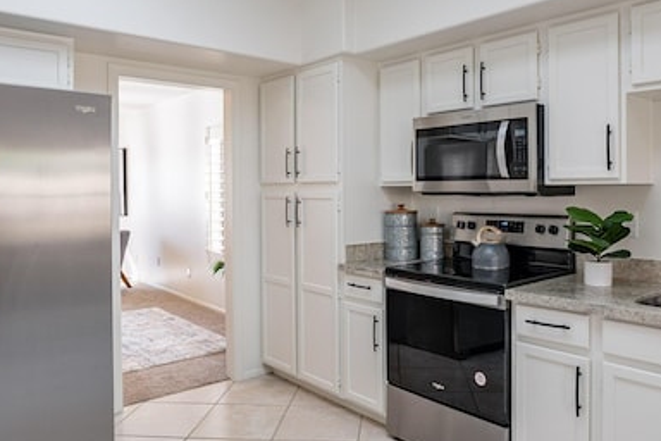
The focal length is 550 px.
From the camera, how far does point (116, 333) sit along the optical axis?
11.5ft

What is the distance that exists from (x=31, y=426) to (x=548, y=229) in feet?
8.53

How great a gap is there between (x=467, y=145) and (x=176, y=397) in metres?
2.52

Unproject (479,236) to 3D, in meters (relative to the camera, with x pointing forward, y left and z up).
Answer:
(2.95, -0.82, -0.09)

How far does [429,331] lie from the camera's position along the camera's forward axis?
275cm

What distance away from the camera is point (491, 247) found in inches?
110

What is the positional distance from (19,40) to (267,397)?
8.17 feet

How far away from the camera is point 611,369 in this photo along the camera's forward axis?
2.05 meters

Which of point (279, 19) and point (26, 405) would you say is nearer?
point (26, 405)

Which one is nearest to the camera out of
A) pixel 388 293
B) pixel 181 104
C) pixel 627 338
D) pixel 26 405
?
pixel 627 338

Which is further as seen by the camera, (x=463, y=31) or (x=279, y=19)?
(x=279, y=19)

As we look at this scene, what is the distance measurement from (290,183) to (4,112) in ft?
5.72

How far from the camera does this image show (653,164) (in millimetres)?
2478

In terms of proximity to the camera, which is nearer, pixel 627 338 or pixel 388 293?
pixel 627 338

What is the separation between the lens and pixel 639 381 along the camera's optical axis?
1.97 meters

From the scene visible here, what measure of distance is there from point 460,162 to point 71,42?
2.06 m

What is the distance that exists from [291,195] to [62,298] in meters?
1.59

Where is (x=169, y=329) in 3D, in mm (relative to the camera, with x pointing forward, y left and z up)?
(5458, 1544, -1056)

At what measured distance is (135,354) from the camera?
4724 mm

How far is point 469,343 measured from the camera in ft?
8.39

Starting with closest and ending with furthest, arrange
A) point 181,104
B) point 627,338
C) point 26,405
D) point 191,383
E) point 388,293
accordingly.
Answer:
point 627,338 < point 26,405 < point 388,293 < point 191,383 < point 181,104

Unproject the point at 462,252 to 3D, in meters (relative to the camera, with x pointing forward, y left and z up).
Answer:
(3.28, -0.81, -0.19)

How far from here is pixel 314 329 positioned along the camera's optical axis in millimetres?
3582
